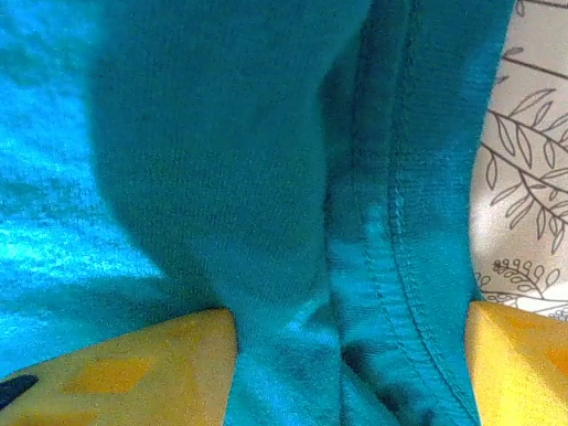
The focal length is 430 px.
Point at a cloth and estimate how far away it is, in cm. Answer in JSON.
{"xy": [291, 61], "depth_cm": 6.6}
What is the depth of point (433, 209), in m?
0.082
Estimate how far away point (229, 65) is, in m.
0.065
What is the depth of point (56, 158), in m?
0.070
